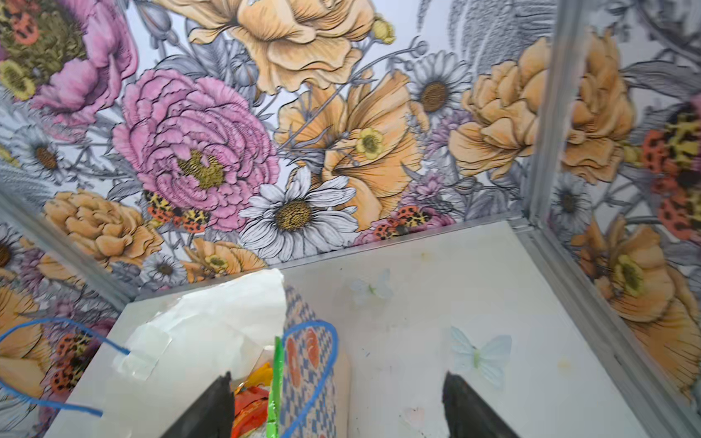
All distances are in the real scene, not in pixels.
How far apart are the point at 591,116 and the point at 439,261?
35.2 centimetres

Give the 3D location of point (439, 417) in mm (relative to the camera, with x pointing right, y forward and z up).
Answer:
(137, 425, -288)

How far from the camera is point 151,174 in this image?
2.040 feet

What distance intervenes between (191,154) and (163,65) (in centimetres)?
16.0

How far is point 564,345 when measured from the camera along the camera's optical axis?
45.7 cm

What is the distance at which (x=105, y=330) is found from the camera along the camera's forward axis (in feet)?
2.589

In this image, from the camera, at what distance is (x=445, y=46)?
503mm

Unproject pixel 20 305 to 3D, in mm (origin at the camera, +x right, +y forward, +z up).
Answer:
(-789, 618, -192)

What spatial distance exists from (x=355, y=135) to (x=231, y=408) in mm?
547

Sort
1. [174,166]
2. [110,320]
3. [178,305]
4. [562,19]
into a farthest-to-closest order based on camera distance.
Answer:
[110,320]
[174,166]
[562,19]
[178,305]

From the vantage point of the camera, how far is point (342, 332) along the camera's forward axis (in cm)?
57.2

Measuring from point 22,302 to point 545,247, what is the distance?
1214 mm

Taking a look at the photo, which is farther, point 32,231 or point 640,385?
point 32,231

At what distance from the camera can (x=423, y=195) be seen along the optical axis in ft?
2.242

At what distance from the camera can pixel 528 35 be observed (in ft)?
1.637

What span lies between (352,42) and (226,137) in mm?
303

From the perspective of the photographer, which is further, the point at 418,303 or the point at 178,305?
the point at 418,303

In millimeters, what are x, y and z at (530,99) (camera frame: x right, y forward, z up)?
(340, 561, 210)

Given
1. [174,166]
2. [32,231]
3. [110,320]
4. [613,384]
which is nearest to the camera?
[613,384]

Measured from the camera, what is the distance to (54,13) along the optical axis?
452 mm

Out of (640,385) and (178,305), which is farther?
(640,385)

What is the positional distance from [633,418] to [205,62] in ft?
2.703

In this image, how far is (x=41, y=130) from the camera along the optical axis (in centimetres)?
55.6
